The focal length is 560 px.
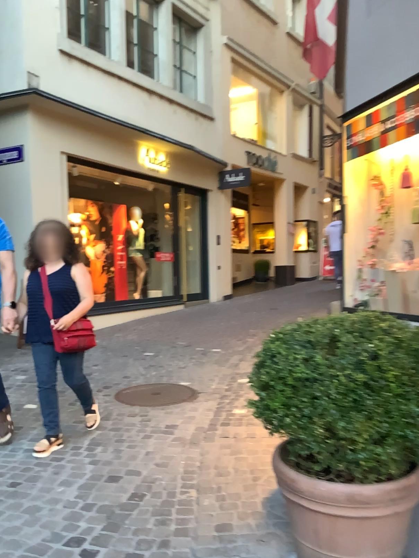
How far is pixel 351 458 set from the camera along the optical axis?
1.79 metres

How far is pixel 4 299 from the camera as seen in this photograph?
3.45 m

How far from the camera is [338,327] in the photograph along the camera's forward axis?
208cm

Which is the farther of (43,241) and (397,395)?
(43,241)

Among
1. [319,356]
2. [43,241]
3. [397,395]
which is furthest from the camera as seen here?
[43,241]

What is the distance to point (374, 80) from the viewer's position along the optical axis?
2.50m

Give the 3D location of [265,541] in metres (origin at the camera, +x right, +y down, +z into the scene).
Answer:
(0.24, 1.12, 2.34)

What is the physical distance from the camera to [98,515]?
2.62 metres

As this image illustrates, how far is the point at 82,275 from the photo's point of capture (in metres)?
3.49

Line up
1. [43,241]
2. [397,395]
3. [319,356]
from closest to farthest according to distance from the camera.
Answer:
[397,395], [319,356], [43,241]

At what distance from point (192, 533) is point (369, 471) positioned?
971mm

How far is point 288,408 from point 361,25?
1895 mm

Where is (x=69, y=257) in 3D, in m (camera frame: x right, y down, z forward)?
(-0.89, -0.14, 3.53)

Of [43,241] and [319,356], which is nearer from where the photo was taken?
[319,356]

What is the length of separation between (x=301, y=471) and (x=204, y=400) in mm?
2729

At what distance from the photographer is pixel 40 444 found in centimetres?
347

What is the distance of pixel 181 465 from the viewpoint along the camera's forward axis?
321 cm

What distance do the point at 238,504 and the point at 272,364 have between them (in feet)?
3.60

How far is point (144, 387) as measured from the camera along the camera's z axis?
495 centimetres

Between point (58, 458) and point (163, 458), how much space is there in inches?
24.7

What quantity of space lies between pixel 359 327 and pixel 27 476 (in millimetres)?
2074

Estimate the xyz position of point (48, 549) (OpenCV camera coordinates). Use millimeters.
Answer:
(-684, 1150, 2324)
